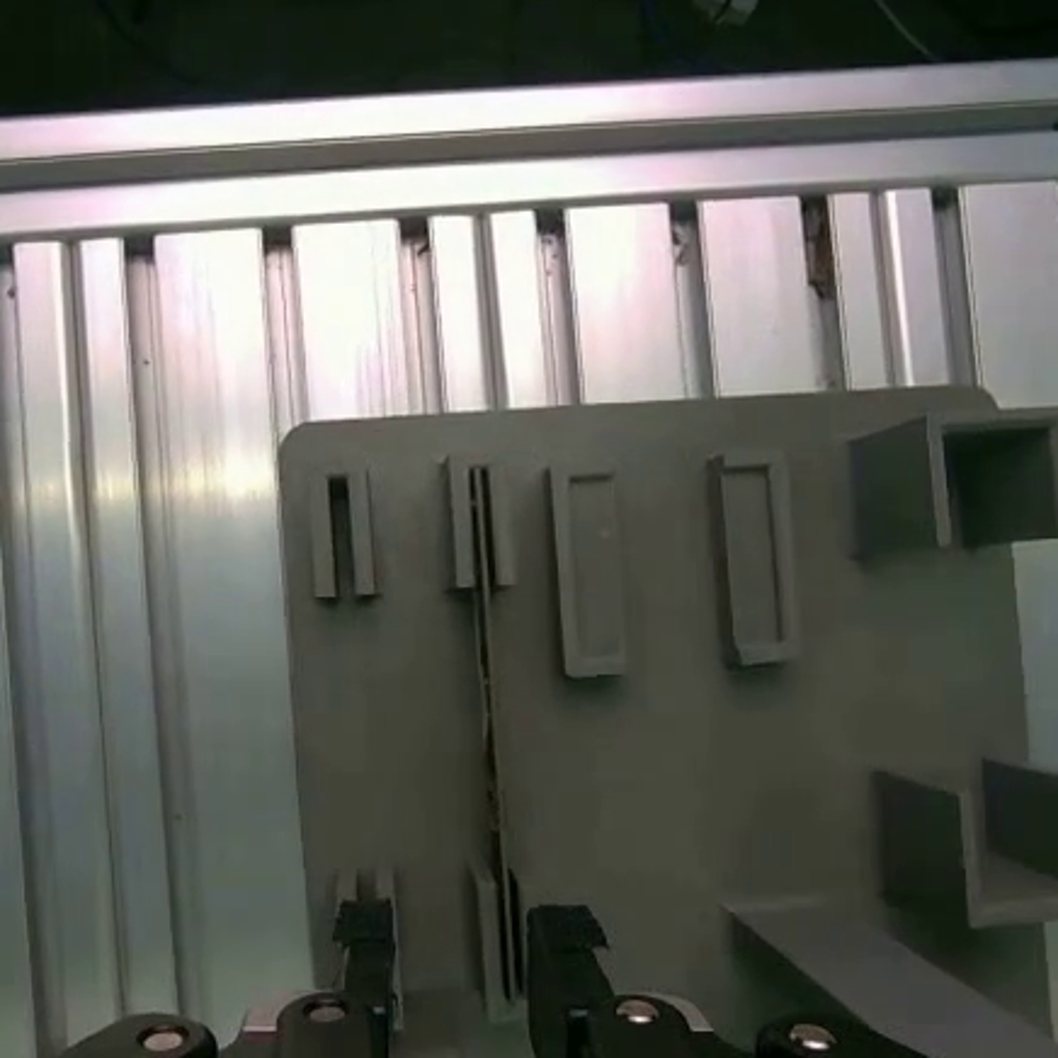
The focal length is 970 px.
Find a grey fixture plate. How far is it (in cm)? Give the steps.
Location: (707, 685)
Endpoints: (297, 742), (1022, 702)
Span in pixels = sqrt((1022 - 297)^2 + (742 - 702)^2) = 726 px
Physical span: about 20.5 cm
Distance from the camera = focal length * physical span / span in pixels = 970 * 20.5 / 726 = 27.4 cm
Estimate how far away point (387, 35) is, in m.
1.123
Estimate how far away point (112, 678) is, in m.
0.271
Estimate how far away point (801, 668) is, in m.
0.268
